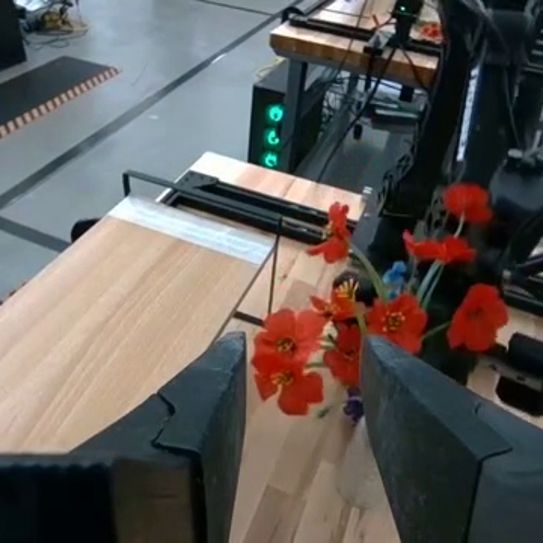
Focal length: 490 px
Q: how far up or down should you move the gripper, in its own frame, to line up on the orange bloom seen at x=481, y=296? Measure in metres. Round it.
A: Down 0.05 metres
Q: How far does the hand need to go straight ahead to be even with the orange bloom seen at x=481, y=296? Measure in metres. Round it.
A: Around 0.15 metres
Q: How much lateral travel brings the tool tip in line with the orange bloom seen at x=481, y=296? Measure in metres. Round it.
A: Right 0.11 metres
